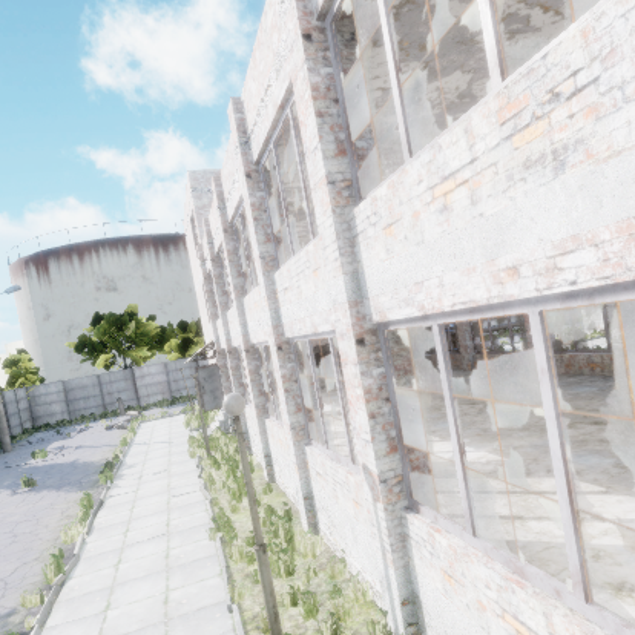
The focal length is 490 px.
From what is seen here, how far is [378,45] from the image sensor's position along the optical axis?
706 centimetres

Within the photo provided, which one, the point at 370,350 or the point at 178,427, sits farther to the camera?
the point at 178,427

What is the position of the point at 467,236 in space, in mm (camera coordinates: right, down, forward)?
(1115, -587, 3632)

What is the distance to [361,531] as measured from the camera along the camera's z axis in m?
7.17

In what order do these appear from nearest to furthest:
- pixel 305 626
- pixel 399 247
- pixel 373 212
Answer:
1. pixel 399 247
2. pixel 373 212
3. pixel 305 626

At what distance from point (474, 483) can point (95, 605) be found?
7.01 meters

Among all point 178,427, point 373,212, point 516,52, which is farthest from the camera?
point 178,427

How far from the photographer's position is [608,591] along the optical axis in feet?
14.5

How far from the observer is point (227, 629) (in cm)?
708

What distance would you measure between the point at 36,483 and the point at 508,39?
21.2 metres

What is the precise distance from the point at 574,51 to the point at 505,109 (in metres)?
0.56

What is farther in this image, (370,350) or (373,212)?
(370,350)

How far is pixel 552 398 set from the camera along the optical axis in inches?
125

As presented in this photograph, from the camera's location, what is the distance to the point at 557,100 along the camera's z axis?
8.80 ft

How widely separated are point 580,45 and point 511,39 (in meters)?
5.89

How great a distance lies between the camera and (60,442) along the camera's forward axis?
103ft

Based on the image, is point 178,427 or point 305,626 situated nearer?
point 305,626

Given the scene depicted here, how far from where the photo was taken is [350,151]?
5.71 metres

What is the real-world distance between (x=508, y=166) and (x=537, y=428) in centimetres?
881

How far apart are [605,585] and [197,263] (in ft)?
83.0

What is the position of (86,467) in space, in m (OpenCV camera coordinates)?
(-10.10, 6.63, 21.66)

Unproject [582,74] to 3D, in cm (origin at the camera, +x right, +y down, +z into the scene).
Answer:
(135, -123, 252)

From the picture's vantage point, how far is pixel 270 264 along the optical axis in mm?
10045
